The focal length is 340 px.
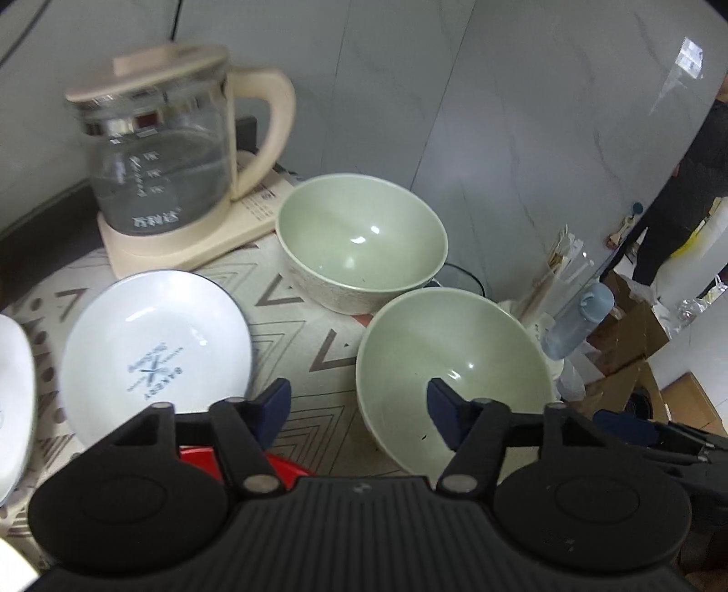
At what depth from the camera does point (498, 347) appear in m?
0.258

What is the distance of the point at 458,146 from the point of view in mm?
802

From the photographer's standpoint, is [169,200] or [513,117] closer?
[169,200]

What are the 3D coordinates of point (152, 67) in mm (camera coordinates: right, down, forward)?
(-162, -182, 178)

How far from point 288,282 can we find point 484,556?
30.3 cm

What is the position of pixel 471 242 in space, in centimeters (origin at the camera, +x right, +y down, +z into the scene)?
(32.3, -16.8, 93.6)

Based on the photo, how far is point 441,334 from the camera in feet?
0.880

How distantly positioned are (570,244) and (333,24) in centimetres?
56.4

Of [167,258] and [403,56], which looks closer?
[167,258]

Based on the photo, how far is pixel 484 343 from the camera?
264mm

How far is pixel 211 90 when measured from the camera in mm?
212

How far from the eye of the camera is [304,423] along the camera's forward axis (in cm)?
24.3

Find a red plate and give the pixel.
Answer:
[205, 460]

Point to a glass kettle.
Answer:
(169, 160)

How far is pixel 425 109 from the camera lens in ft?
2.424

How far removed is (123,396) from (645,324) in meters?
1.160

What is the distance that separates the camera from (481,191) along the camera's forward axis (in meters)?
0.829

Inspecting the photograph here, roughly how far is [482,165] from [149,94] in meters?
0.797

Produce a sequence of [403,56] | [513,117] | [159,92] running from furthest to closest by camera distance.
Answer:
1. [513,117]
2. [403,56]
3. [159,92]
